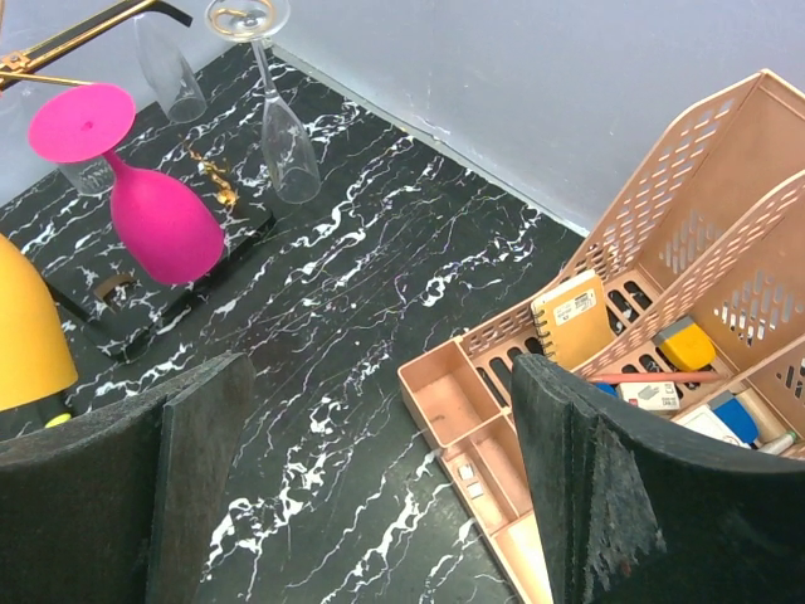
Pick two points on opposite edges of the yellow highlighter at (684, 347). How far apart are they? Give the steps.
Real span ≈ 4.8 cm
Edge pixels: (671, 360), (704, 331)
Apparent span = √((704 − 671)² + (360 − 331)²) = 44 px
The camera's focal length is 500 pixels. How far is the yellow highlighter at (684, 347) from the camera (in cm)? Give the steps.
Distance = focal length × real span ÷ apparent span = 500 × 4.8 ÷ 44 = 54.5 cm
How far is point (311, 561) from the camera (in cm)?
46.7
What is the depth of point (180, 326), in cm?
59.1
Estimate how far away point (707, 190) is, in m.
0.440
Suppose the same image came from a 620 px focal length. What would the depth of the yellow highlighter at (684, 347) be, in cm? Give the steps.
Distance = focal length × real span ÷ apparent span = 620 × 4.8 ÷ 44 = 67.6 cm
